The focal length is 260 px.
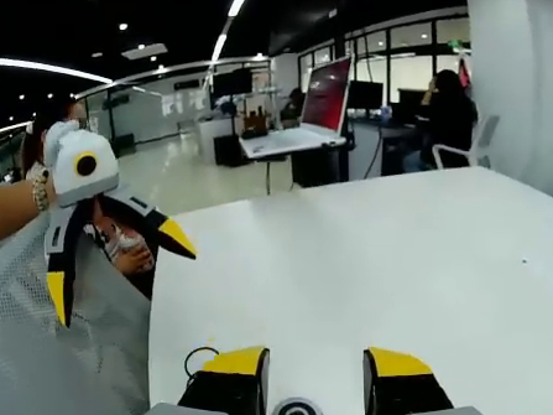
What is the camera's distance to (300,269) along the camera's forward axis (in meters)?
0.372

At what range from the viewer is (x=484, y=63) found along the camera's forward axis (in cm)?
140.4

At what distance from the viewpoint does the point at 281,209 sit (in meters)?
0.567

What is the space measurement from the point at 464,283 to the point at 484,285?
0.111 feet

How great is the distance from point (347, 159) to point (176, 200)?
2.302 meters

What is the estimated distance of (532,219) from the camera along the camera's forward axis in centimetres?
42.4

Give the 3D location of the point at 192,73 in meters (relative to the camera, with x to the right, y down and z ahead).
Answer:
(-1.840, -2.765, 4.781)

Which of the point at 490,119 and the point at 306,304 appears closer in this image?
the point at 306,304

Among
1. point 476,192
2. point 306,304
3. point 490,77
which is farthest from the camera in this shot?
point 490,77

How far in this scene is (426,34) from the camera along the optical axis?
2585 mm

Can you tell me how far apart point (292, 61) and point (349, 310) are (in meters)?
5.754

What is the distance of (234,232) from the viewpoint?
1.617 ft

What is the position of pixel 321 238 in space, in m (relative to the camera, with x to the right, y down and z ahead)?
(0.077, 0.054, 0.448)

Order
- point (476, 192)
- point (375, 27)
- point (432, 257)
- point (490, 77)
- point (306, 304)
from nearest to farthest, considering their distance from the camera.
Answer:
point (306, 304)
point (432, 257)
point (476, 192)
point (490, 77)
point (375, 27)

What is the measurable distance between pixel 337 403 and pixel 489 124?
2095 mm

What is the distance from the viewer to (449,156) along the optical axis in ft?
5.063

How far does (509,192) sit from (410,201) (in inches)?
16.60

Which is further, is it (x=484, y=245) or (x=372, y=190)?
(x=372, y=190)

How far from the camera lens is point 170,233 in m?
0.247

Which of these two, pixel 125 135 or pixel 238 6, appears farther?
pixel 125 135

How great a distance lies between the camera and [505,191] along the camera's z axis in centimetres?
60.3

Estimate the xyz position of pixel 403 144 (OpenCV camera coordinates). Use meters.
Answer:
(1.024, -0.531, 1.916)

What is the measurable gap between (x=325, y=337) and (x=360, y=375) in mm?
61
